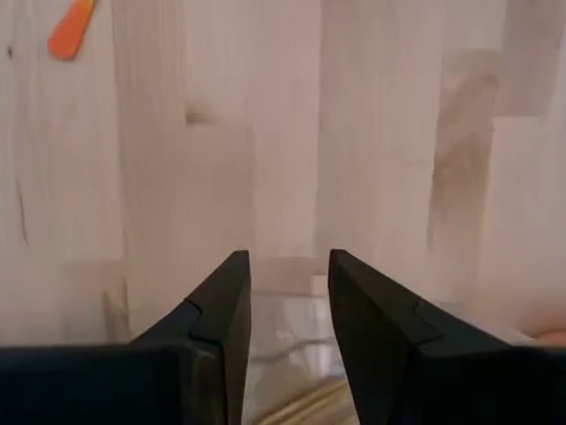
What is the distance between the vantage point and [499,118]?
31.0cm

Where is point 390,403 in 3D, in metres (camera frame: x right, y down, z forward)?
(0.019, 0.034, 0.070)

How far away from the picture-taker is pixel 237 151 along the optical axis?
0.271m

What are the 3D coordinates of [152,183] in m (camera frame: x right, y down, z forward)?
(-0.092, -0.020, 0.262)

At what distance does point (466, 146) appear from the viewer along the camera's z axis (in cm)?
30.8

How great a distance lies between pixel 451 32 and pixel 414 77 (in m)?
0.042

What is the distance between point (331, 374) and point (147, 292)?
0.536 ft

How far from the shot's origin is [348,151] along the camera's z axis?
28.8 centimetres

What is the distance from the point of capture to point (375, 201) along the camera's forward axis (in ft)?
0.983

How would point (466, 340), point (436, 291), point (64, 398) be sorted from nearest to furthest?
point (64, 398) → point (466, 340) → point (436, 291)

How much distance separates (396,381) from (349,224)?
0.233 m

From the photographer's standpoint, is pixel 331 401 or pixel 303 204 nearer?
pixel 303 204

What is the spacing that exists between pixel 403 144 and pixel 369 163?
0.098 ft

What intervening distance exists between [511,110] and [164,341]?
1.093 ft

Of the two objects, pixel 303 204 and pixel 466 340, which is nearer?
pixel 466 340

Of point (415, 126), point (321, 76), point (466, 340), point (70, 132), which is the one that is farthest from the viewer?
point (415, 126)

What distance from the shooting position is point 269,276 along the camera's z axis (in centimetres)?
29.2

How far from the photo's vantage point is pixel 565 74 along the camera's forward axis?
315 mm

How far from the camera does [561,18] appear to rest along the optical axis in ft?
1.003

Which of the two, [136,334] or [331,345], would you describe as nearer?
[136,334]

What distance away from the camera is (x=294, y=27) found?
265 millimetres

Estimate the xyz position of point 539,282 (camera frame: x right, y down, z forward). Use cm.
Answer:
(21.9, 6.0, 34.5)

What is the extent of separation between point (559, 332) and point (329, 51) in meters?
0.315
